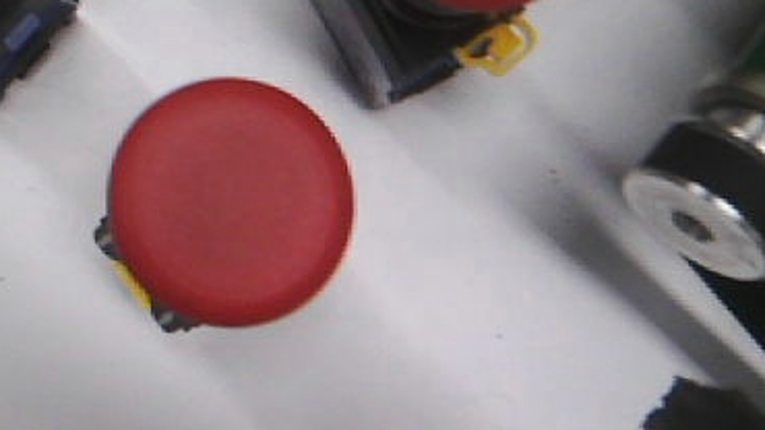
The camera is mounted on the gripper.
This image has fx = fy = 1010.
### Can you estimate how wide the red button near (230,187) actually is? Roughly is fine. Answer in a sentence.
The estimated width of the red button near (230,187) is 4 cm.

